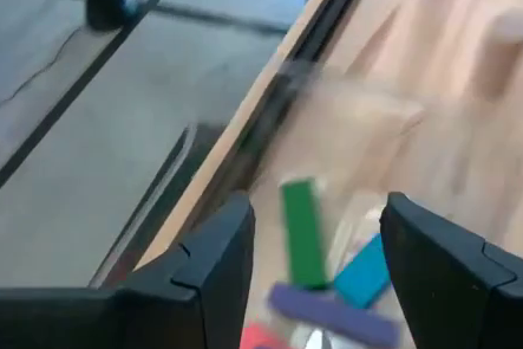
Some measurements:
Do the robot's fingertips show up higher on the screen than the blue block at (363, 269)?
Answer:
yes
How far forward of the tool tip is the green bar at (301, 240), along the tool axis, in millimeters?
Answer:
~117 mm
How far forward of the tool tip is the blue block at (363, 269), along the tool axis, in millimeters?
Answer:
~96 mm
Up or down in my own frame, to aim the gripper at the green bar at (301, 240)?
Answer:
down
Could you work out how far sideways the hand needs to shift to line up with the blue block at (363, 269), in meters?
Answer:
0.039 m to the right
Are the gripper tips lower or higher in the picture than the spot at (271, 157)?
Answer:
lower
